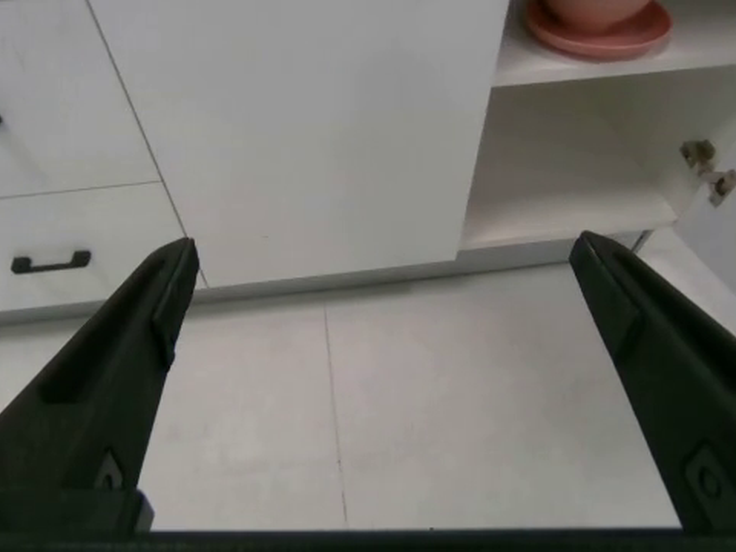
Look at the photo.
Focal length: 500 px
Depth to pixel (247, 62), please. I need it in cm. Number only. 49.8
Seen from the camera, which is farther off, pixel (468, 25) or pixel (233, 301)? pixel (233, 301)
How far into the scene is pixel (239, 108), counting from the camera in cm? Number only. 53.6
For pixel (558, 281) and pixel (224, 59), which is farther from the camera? pixel (558, 281)
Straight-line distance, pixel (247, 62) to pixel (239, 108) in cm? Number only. 5.3
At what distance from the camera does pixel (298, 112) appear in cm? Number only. 55.2
